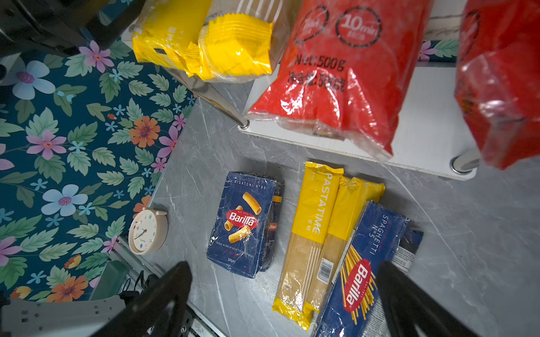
Which side edge, right or left, could the white alarm clock reach only after the longer sideways trip?
Answer:
right
Once the photo is flipped left to right, which side of the frame holds the white alarm clock, right or left?
Answer:
right
